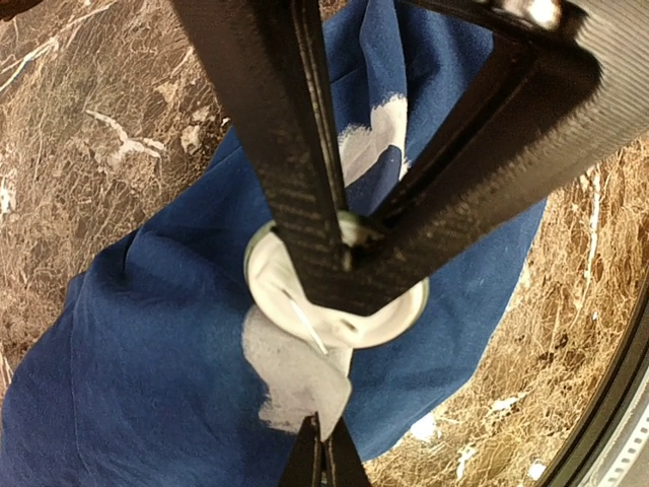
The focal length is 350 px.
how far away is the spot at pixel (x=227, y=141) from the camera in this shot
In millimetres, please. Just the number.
173
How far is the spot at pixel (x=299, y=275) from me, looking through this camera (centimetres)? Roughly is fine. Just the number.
7
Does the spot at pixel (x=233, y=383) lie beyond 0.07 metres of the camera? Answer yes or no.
yes
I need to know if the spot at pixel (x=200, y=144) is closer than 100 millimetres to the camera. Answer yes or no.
no
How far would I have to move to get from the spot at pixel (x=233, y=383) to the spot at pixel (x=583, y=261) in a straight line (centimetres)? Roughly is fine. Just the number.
22
